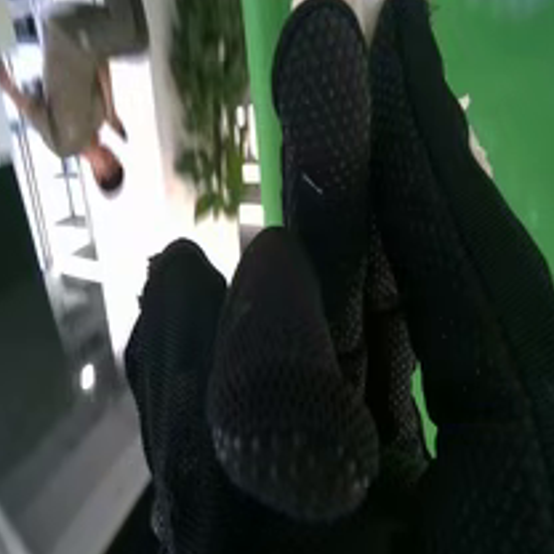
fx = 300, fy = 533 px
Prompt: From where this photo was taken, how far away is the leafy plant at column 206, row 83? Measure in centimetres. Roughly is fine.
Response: 264

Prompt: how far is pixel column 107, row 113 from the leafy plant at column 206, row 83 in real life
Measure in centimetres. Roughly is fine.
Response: 80

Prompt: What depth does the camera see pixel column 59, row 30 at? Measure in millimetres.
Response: 1943

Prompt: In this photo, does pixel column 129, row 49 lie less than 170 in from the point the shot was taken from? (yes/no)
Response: Yes

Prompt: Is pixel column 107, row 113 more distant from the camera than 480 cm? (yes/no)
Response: No

